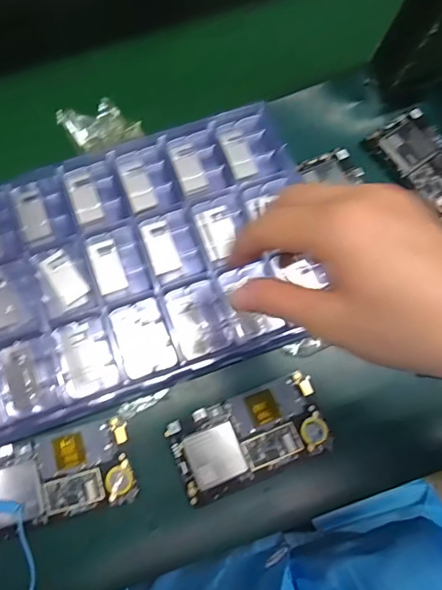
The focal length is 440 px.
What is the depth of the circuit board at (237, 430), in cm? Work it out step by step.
Edges: (176, 465), (320, 411)
True size ≈ 12.4 cm
Apparent size = sqrt((320 - 176)^2 + (465 - 411)^2) = 154 px
Distance = focal length * true size / apparent size = 440 * 12.4 / 154 = 35.4 cm
